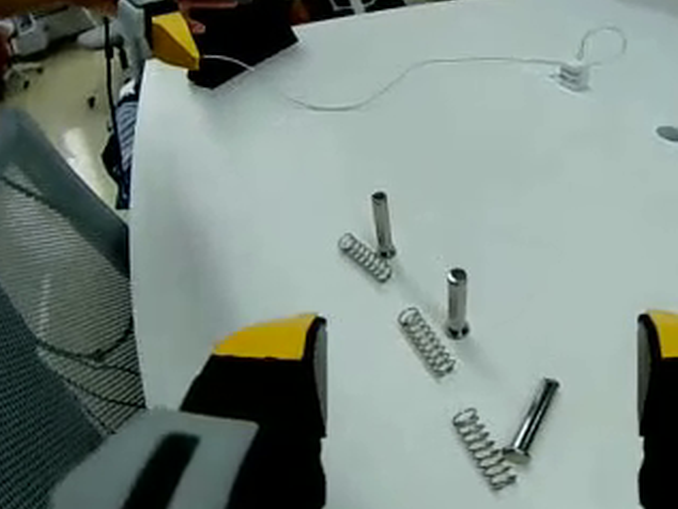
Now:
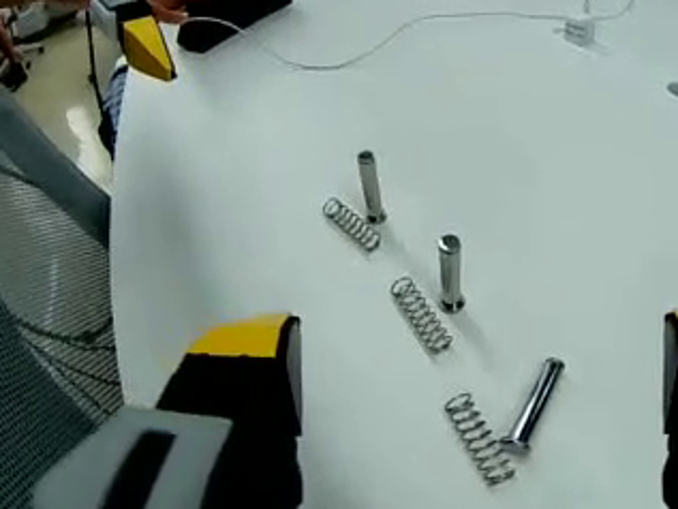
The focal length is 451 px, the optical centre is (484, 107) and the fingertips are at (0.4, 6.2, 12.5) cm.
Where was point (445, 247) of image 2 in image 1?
[453, 279]
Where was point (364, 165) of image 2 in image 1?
[377, 205]
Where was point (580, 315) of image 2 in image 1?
[573, 338]
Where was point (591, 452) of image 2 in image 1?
[584, 461]
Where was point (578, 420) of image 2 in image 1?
[573, 432]
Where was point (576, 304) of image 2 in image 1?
[569, 330]
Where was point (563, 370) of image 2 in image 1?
[558, 388]
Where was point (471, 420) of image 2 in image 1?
[476, 432]
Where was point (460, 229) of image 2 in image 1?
[466, 263]
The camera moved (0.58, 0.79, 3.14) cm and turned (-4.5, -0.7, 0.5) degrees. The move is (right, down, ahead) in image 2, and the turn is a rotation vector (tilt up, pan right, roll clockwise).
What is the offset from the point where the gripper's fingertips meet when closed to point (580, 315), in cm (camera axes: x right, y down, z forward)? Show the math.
In image 1: (573, 338)
Lens distortion: too large to triangulate
Estimated depth ≈ 25.2 cm
Right of the camera ≈ 5.9 cm
Down from the camera ≈ 12.8 cm
Offset = (right, down, depth) - fingertips = (5.9, 12.8, 25.2) - (0.4, 6.2, 12.5) = (5.5, 6.6, 12.7) cm
Between the fingers? no
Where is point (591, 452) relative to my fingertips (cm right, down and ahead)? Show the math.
In image 1: (584, 461)
Lens distortion: too large to triangulate
Estimated depth ≈ 17.4 cm
Right of the camera ≈ 5.4 cm
Down from the camera ≈ 17.5 cm
Offset = (right, down, depth) - fingertips = (5.4, 17.5, 17.4) - (0.4, 6.2, 12.5) = (5.0, 11.3, 4.9) cm
Between the fingers? no
